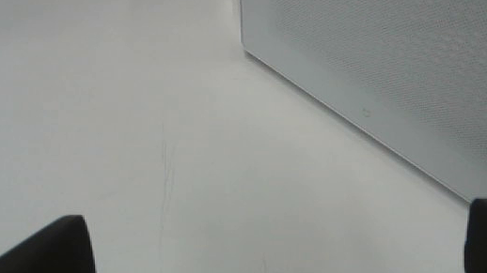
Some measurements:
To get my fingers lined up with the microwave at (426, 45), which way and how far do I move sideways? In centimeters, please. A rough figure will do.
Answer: 11 centimeters right
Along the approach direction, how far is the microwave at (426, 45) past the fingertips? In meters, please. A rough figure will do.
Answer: 0.25 meters
